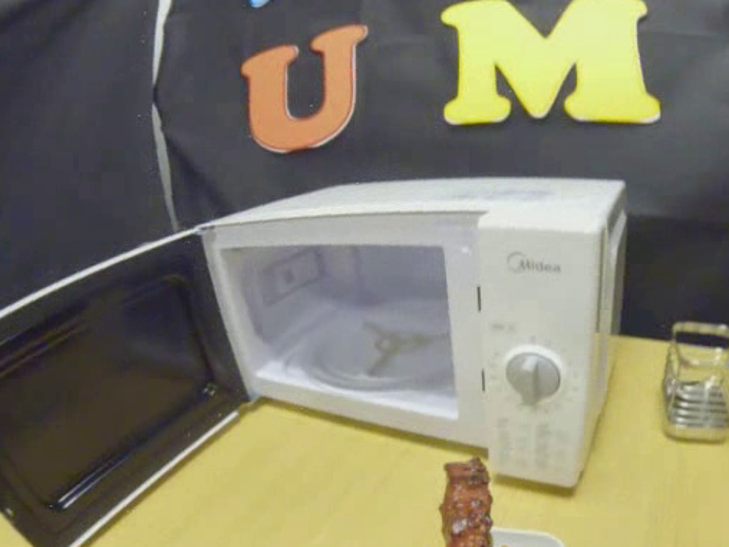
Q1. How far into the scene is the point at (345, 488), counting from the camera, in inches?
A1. Maybe 14.7 inches.

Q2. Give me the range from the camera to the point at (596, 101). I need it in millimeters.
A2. About 597 millimeters from the camera.

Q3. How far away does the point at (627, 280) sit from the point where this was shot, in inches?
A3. 24.7 inches.

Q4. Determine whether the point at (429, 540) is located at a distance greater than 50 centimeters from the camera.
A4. No.

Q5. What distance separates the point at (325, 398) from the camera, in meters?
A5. Maybe 0.488 meters.

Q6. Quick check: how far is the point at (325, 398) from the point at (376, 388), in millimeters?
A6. Just about 63 millimeters.

